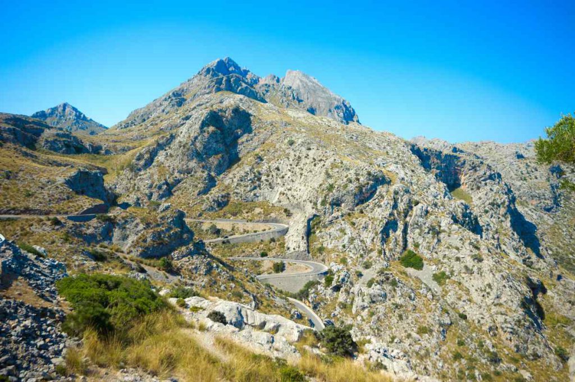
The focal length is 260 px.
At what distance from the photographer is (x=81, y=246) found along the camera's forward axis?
2942cm

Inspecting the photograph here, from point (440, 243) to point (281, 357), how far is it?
69506mm

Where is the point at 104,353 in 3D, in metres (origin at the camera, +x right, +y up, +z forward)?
(-5.31, -4.70, 7.59)

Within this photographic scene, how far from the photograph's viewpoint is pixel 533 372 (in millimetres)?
45625

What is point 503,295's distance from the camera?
55.5 m

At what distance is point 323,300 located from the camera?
197ft

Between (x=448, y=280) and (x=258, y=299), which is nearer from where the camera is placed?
(x=258, y=299)

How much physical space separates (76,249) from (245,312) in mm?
21980

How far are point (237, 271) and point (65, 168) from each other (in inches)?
1891

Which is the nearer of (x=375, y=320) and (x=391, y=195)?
(x=375, y=320)

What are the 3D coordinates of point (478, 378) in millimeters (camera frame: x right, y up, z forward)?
(31675, -31163, 43406)

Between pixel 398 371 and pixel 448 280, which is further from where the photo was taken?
pixel 448 280

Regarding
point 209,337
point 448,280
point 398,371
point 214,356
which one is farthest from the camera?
point 448,280

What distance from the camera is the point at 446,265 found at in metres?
63.8

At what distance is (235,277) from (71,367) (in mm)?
35576

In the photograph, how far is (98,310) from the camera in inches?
351

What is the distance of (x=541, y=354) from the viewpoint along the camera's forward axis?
161 ft

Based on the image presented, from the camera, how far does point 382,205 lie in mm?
78250

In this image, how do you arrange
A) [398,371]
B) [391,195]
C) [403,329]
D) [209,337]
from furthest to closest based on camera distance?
[391,195]
[403,329]
[398,371]
[209,337]

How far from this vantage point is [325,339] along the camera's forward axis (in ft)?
60.4

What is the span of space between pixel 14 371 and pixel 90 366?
1541 millimetres

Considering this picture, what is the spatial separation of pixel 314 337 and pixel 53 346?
15426 millimetres

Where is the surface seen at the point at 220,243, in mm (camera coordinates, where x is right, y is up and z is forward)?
(-19650, -15587, 77375)
